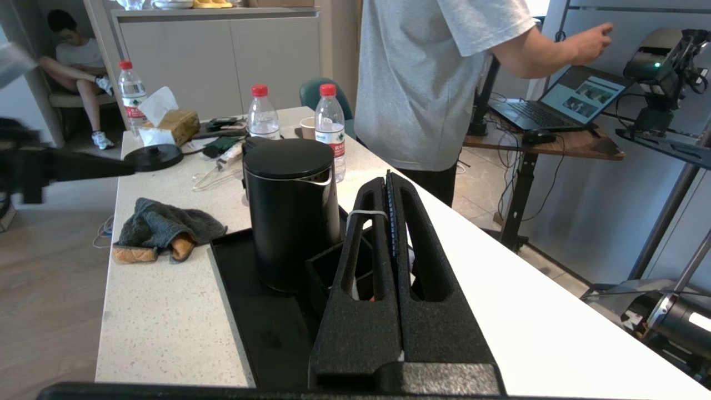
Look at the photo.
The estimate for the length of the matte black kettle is 0.19 m.
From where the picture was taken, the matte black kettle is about 0.45 m away.
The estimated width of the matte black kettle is 0.12 m.
